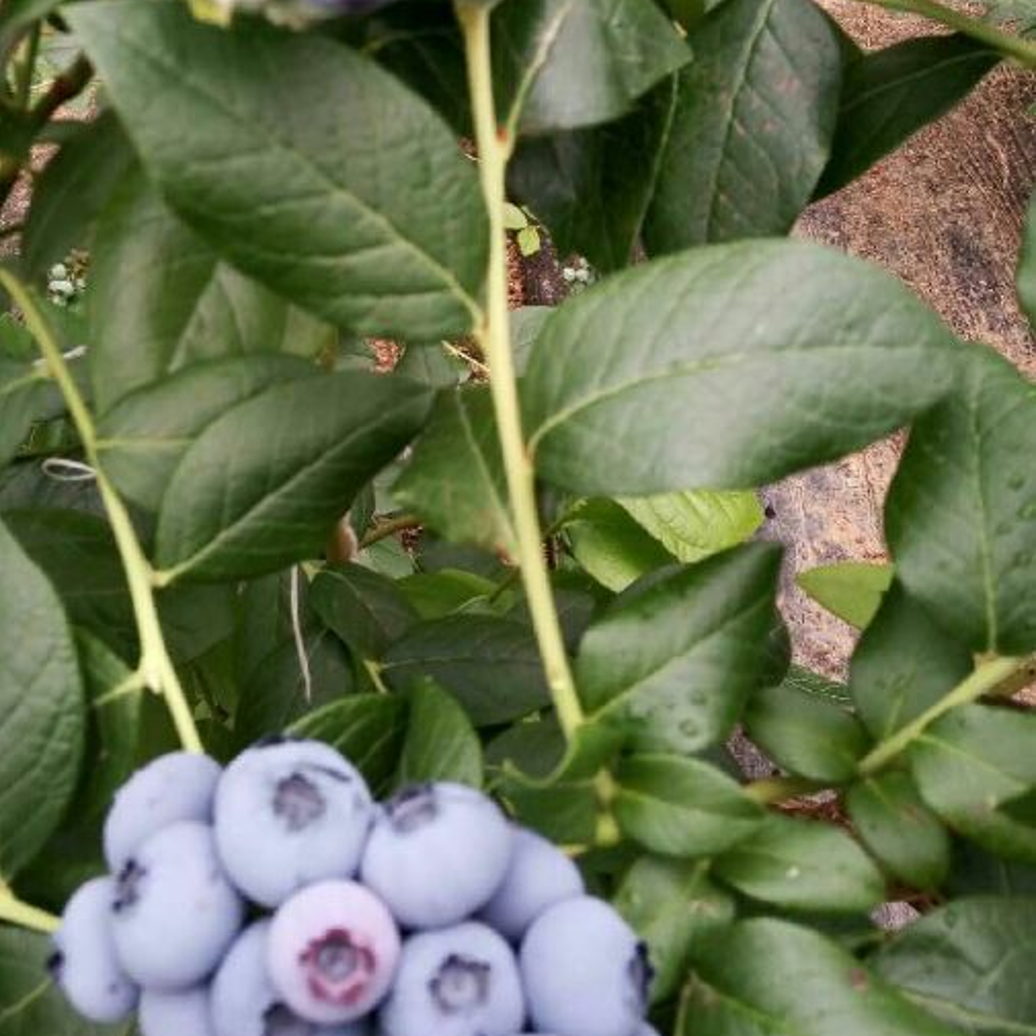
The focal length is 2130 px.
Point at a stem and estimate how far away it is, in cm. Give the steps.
Location: (507, 372)
Edge pixels: (470, 9), (569, 735)
Size in the image = √((569 - 470)² + (735 - 9)²) = 733 px
Physical size ≈ 7.3 cm
Depth = focal length × physical size / size in the image = 2130 × 7.3 / 733 = 21.2 cm
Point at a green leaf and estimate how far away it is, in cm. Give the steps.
Location: (729, 368)
Edge pixels: (528, 405), (942, 331)
Size in the image = √((942 - 528)² + (405 - 331)²) = 421 px
Physical size ≈ 4.1 cm
Depth = focal length × physical size / size in the image = 2130 × 4.1 / 421 = 20.7 cm
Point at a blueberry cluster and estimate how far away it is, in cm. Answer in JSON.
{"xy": [372, 967], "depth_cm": 17.7}
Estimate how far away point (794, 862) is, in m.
0.207
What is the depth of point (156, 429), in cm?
23.2
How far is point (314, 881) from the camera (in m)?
0.181
